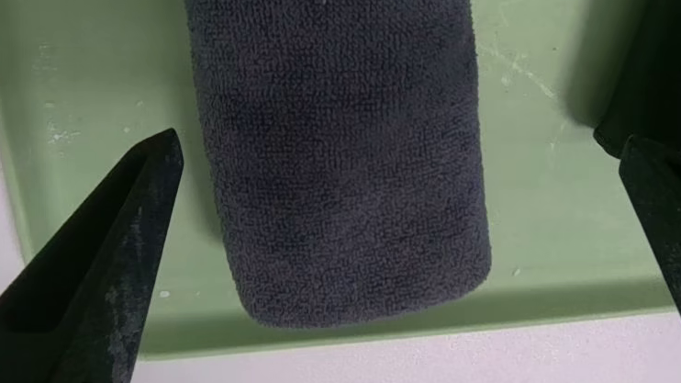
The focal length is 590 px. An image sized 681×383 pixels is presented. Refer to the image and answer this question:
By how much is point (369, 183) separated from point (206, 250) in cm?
7.1

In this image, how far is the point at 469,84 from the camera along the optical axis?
14.3cm

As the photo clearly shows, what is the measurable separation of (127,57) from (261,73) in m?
0.052

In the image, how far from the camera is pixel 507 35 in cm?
17.4

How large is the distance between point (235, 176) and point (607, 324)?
6.83 inches

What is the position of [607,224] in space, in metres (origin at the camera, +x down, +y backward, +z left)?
(0.012, -0.212, -0.096)

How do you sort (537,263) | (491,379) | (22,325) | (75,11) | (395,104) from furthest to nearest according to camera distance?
(491,379)
(537,263)
(75,11)
(395,104)
(22,325)

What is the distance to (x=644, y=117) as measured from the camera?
0.166m

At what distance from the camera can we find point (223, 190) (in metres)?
0.147

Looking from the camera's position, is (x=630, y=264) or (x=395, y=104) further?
(x=630, y=264)

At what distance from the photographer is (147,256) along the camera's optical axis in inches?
4.07

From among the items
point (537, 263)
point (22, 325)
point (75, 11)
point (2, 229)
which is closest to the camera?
point (22, 325)

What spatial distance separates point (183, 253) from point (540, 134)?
4.75 inches

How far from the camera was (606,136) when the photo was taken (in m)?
0.181

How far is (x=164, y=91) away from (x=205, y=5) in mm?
45

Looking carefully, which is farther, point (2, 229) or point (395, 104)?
point (2, 229)

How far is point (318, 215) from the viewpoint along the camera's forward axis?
0.144 meters

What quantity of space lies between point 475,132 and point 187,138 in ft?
0.268

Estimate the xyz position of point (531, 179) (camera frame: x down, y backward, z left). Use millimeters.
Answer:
(-4, -198, -64)

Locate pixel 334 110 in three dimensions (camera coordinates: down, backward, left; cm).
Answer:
(-1.8, -13.0, 0.1)

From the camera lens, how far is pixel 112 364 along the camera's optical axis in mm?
88

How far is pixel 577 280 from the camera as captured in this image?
8.72 inches

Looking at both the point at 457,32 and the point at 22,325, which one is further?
the point at 457,32
